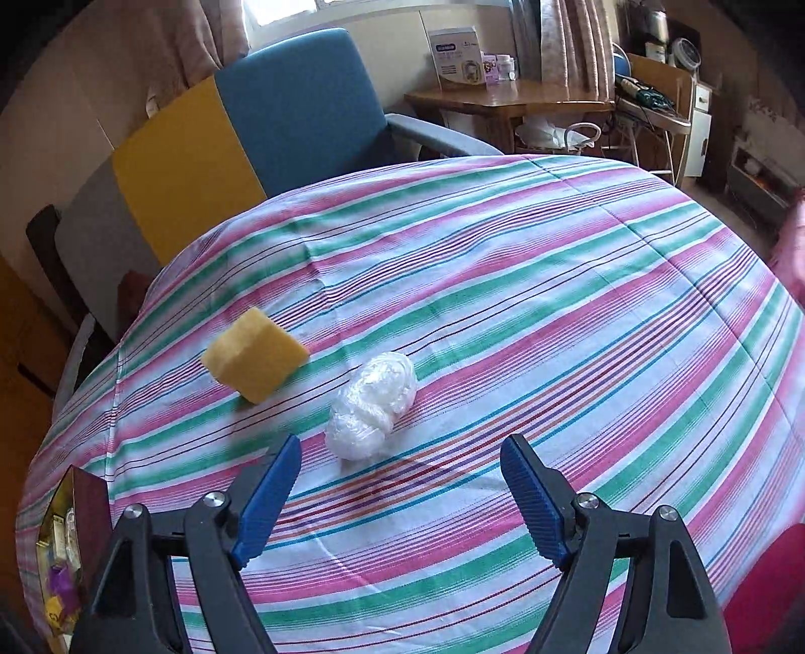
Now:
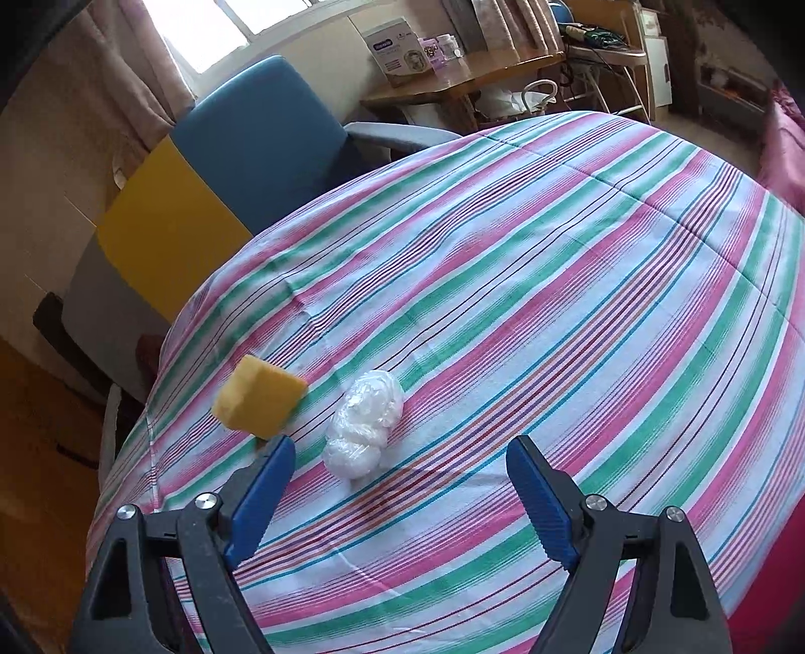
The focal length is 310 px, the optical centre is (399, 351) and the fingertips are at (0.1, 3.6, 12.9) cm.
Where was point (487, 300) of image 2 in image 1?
[513, 311]
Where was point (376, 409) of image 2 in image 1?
[392, 391]
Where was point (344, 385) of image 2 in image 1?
[351, 361]
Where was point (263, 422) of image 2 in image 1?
[256, 381]
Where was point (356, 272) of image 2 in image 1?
[381, 254]
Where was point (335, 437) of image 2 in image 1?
[344, 412]
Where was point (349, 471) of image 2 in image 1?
[353, 452]
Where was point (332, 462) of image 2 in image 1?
[337, 438]
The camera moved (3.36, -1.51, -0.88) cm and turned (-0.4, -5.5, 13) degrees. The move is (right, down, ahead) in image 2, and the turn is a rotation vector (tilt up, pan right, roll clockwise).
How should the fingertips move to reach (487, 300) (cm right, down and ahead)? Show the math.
Match in image 1: (513, 311)
Lens distortion: small
Corrected for the turn = (513, 311) rotated by (0.4, 5.5, -13) degrees = (535, 278)
Disparity in x = 535 - 487 = 48 px
Pixels from centre = 535 - 399 = 136 px
Depth = (focal length * move right - pixels from centre * move ahead) / disparity = (310 * 3.36 - 136 * (-0.88)) / 48 = (1041.6 - (-119.68)) / 48 = 1161.28 / 48 = 24.2 cm
Right of the camera: about 7.1 cm
Down from the camera: about -4.2 cm
From the fingertips = (right, down, depth) - fingertips = (7.1, -4.2, 24.2) - (0.1, 3.6, 12.9) = (7.0, -7.8, 11.3) cm
Would the fingertips close on that exact spot? no
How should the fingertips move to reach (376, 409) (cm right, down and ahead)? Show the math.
Match in image 1: (392, 391)
Lens distortion: small
Corrected for the turn = (392, 391) rotated by (0.4, 5.5, -13) degrees = (431, 386)
Disparity in x = 431 - 376 = 55 px
Pixels from centre = 431 - 399 = 32 px
Depth = (focal length * move right - pixels from centre * move ahead) / disparity = (310 * 3.36 - 32 * (-0.88)) / 55 = (1041.6 - (-28.16)) / 55 = 1069.76 / 55 = 19.5 cm
Right of the camera = (x - centre x) * depth / focal length = (376 - 399) * 19.5 / 310 = -1.4 cm
Down from the camera = (y - centre y) * depth / focal length = (409 - 351) * 19.5 / 310 = 3.6 cm
From the fingertips = (right, down, depth) - fingertips = (-1.4, 3.6, 19.5) - (0.1, 3.6, 12.9) = (-1.5, 0.0, 6.6) cm
Would the fingertips close on that exact spot? no
